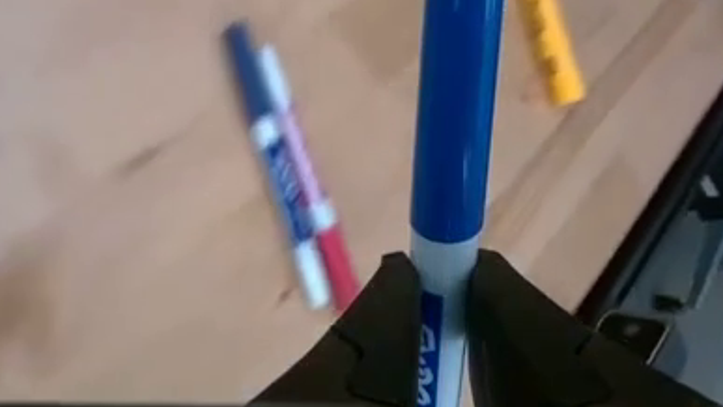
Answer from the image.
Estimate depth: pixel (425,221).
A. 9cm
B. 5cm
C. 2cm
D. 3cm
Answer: A.
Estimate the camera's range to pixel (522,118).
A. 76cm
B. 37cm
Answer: B.
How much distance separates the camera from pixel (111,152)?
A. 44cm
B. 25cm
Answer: B.
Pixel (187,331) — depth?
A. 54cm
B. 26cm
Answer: B.
